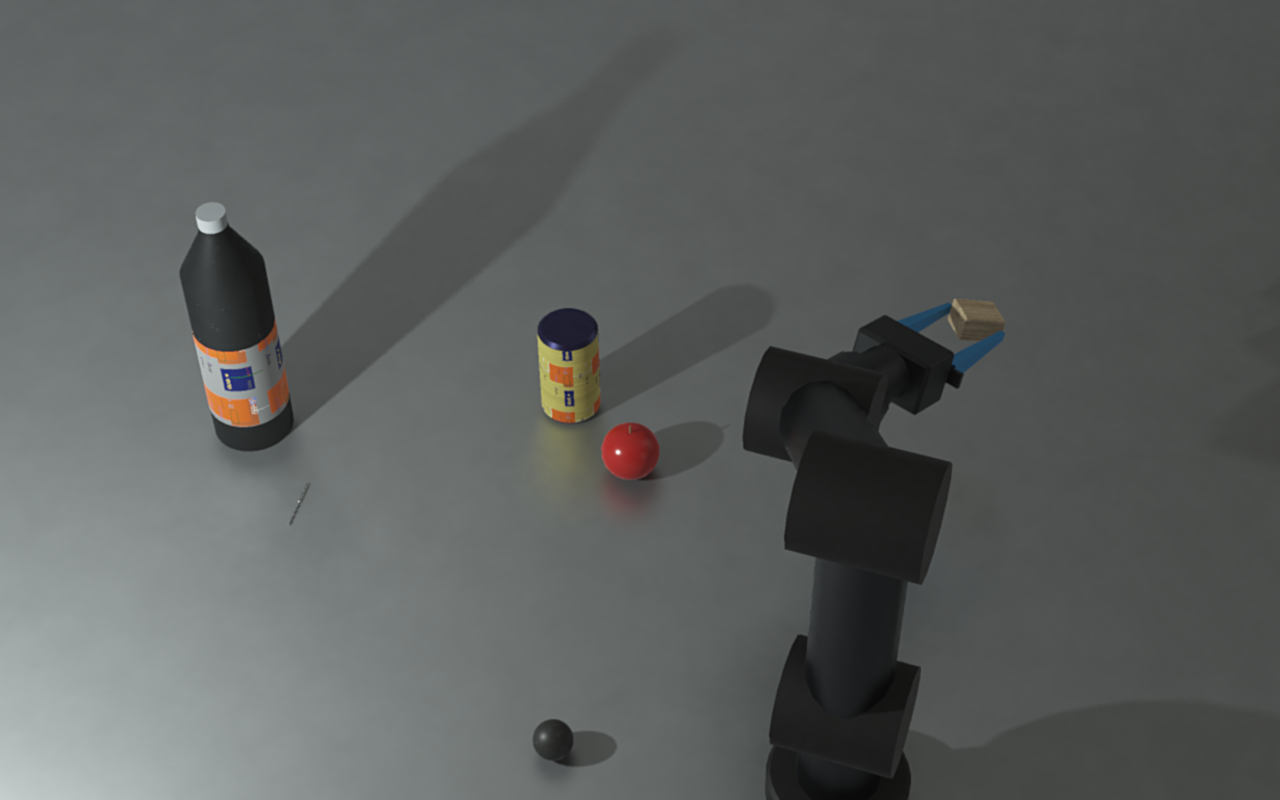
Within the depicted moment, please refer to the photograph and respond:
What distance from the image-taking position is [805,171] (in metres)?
2.63

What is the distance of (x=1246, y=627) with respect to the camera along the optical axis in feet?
6.99

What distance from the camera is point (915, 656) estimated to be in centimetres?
210.9

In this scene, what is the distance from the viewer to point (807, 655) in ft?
6.02

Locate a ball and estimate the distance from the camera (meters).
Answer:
[553,739], 2.001 meters

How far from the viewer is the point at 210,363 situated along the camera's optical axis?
2219 mm

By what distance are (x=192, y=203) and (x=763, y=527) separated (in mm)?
866

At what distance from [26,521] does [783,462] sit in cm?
81.7

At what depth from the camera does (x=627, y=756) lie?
6.660 ft

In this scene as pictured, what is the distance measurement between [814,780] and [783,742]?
7.3 centimetres

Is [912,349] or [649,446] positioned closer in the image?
[912,349]

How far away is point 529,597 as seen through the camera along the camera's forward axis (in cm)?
216.6

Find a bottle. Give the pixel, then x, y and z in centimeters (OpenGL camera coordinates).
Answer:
(235, 335), at (-42.1, 6.7, -218.2)

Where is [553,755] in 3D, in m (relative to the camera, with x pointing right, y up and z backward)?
(-0.083, -0.340, -2.005)

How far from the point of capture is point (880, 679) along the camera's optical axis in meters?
1.82

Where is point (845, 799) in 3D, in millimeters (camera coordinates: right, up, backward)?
(190, -369, -1936)

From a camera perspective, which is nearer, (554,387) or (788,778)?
(788,778)

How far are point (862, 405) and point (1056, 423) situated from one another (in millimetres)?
467

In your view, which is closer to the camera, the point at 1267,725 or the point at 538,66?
the point at 1267,725
